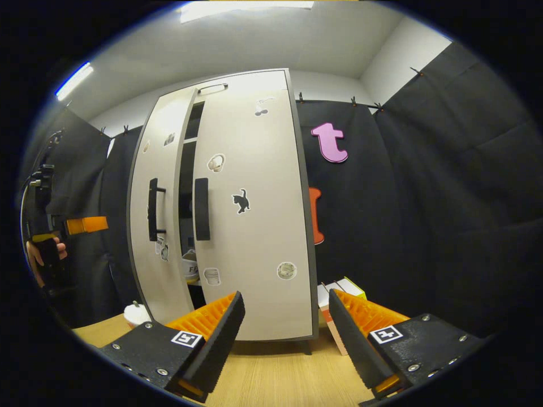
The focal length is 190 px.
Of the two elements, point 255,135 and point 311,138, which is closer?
point 255,135

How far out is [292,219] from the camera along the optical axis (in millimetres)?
417

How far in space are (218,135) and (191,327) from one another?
50.7 cm

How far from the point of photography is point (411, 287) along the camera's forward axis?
0.66 meters

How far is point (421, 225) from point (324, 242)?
0.54 m

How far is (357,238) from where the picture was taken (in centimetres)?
82.3

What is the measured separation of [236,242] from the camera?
1.346ft

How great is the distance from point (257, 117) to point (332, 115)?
2.475 ft

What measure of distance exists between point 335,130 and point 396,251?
86.1 cm

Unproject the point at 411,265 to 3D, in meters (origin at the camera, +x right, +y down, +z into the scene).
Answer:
(0.749, 0.376, 0.700)

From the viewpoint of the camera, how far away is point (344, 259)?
0.81 meters

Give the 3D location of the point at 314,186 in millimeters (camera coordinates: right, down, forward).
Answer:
(216, -100, 894)

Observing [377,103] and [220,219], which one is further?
[377,103]

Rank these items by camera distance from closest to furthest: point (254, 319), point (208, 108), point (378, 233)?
point (254, 319)
point (208, 108)
point (378, 233)

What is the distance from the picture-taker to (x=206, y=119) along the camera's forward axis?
1.602 ft

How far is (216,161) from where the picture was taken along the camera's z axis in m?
0.45

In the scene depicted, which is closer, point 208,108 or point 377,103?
point 208,108

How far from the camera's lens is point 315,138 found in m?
0.95

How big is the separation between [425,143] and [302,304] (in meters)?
1.00

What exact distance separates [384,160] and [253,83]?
84.4 cm

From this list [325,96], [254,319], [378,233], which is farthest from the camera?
[325,96]

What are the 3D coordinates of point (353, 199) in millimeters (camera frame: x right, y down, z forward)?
(424, -24, 864)

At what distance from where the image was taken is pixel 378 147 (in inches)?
35.76
